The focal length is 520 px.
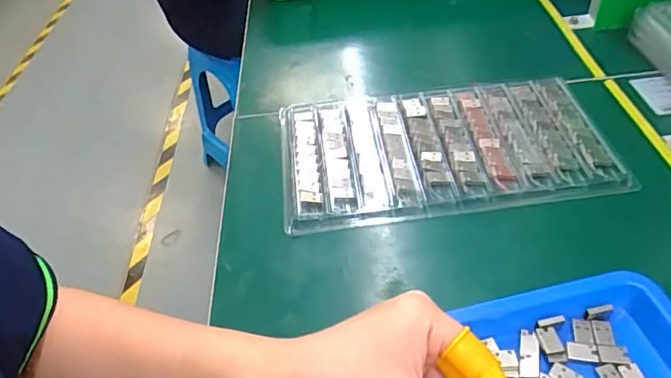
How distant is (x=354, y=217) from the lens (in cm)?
43.6

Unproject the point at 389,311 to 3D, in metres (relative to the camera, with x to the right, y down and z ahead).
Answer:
(0.026, 0.060, 0.256)

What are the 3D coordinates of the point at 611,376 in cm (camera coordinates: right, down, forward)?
(16.9, 11.4, 31.8)

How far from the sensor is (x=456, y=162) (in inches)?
18.23

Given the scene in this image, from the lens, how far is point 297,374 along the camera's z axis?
245 mm

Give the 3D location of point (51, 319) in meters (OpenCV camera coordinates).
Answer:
(-0.179, 0.082, 0.327)

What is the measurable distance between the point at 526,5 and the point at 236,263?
49.1 centimetres

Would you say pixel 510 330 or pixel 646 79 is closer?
pixel 510 330

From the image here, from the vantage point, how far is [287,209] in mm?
438

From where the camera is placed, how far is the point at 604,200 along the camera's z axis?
0.430 metres

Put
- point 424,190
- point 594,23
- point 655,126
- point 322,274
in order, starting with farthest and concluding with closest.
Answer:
1. point 594,23
2. point 655,126
3. point 424,190
4. point 322,274

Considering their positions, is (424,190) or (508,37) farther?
(508,37)

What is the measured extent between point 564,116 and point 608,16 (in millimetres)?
202

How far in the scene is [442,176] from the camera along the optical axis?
17.91 inches

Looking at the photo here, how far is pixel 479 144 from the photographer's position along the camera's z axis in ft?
1.566

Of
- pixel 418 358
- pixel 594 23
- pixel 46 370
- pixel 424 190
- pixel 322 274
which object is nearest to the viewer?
pixel 418 358

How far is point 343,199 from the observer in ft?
1.468

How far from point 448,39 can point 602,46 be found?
17.9cm

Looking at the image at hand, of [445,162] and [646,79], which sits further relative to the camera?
[646,79]

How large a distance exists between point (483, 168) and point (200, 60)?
1072mm

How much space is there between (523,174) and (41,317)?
37.4 cm

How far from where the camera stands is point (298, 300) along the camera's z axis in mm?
393

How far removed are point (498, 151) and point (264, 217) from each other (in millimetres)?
217
